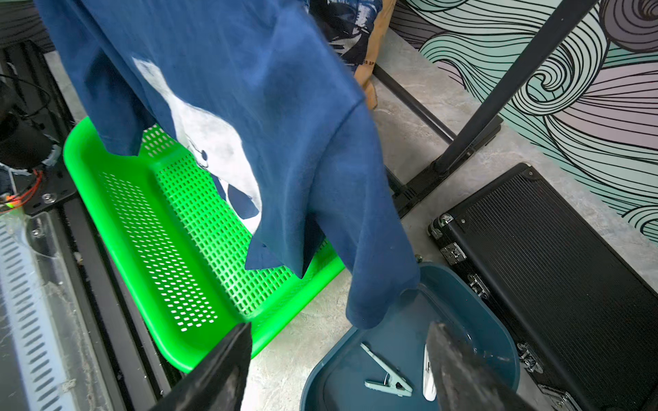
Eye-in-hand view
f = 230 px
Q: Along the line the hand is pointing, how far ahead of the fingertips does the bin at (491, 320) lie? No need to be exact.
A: 5 inches.
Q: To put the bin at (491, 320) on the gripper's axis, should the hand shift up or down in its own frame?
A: Down.
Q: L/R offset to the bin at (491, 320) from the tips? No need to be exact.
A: 8 inches right.
